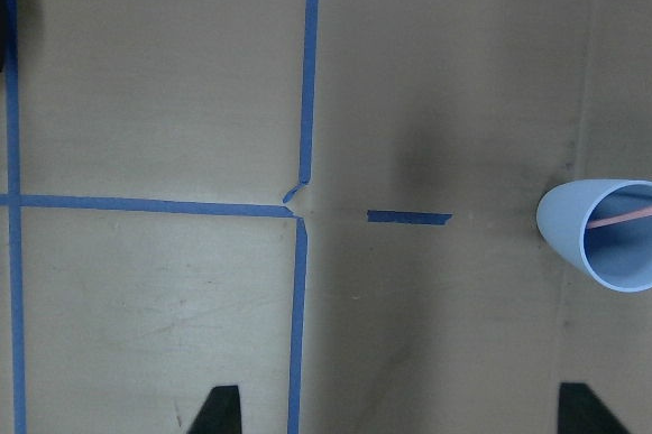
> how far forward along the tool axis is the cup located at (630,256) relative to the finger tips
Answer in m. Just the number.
0.246
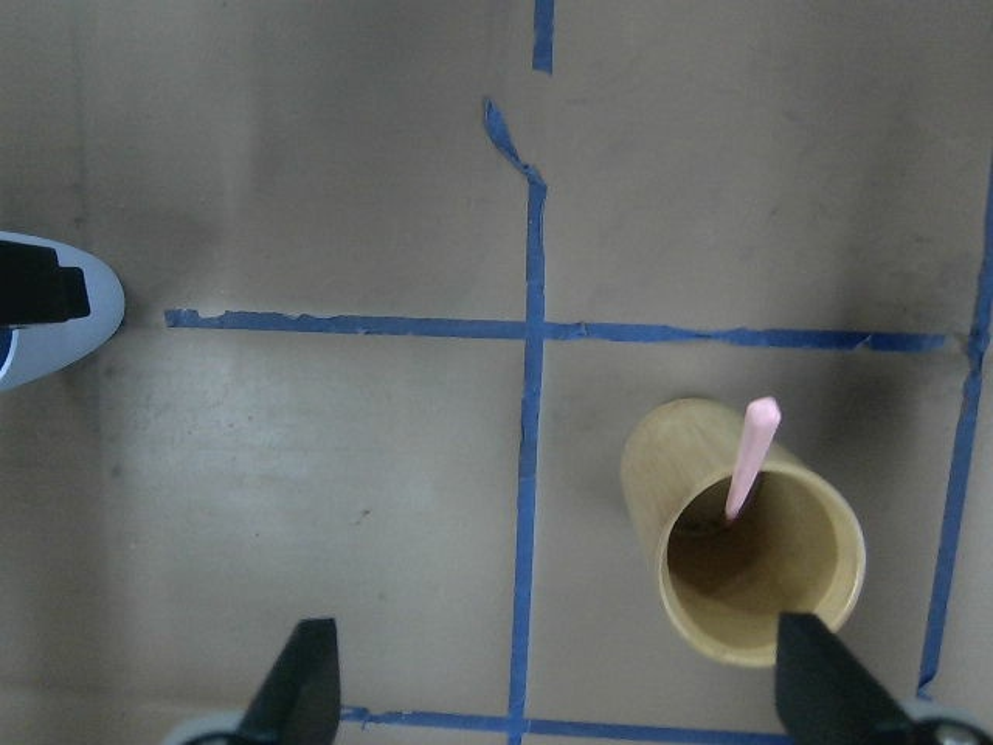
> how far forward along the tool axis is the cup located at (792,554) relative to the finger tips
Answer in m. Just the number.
0.157
